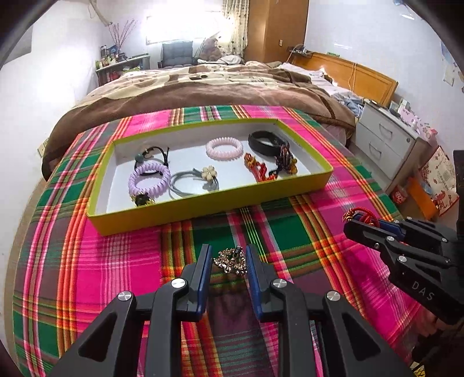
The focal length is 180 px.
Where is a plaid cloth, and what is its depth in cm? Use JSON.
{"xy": [87, 275], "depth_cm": 12.0}
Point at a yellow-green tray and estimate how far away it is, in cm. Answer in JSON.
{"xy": [180, 210], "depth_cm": 15.8}
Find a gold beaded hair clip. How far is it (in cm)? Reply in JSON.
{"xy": [230, 261], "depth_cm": 14.0}
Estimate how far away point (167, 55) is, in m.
1.81
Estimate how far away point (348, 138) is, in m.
0.88
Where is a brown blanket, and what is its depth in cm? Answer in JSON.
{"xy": [203, 84], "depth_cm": 75.4}
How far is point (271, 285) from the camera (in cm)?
7.6
